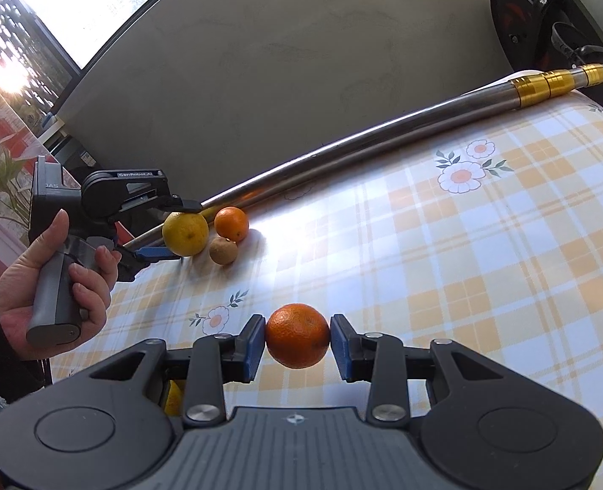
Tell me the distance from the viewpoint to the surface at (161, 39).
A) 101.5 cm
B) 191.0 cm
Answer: A)
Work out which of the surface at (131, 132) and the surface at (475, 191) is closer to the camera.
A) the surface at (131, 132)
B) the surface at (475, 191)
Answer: B)
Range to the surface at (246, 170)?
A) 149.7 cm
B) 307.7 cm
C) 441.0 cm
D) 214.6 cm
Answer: A)
